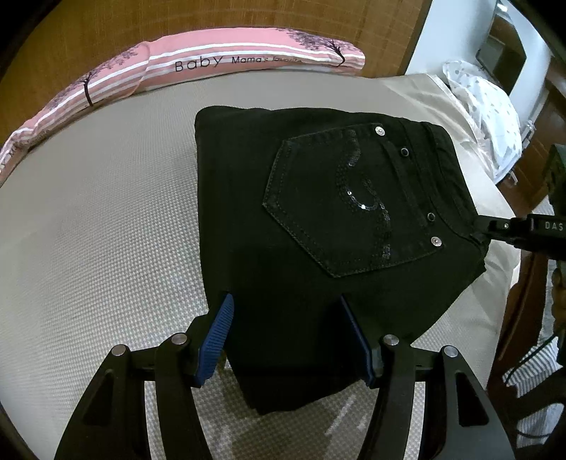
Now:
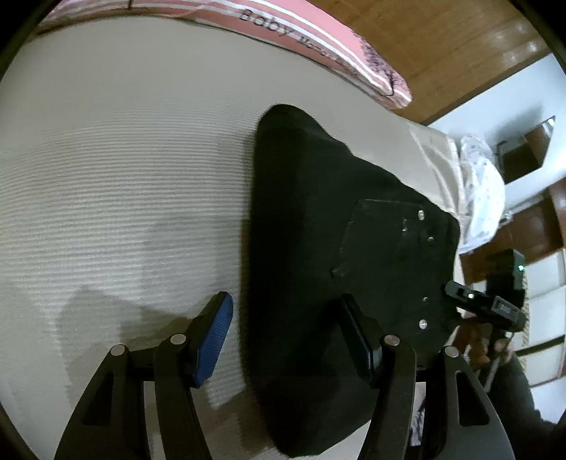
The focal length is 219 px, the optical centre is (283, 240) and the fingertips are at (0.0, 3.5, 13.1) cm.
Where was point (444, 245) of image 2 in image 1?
[429, 152]
